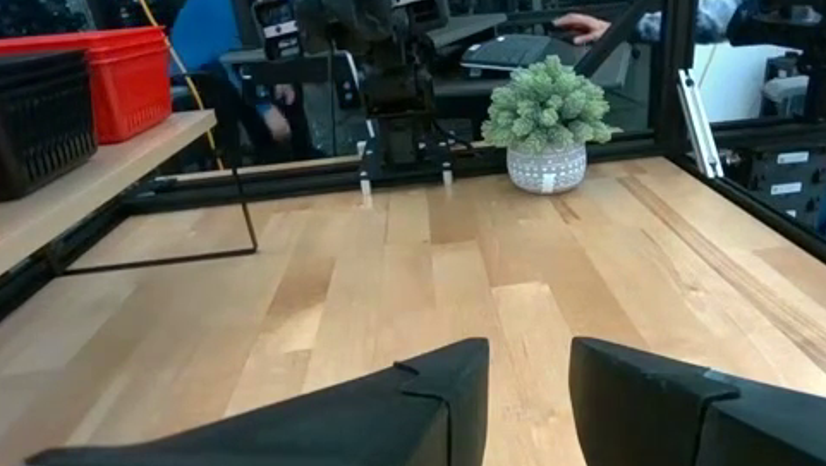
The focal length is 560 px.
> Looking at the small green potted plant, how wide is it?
It's about 4.9 in across.
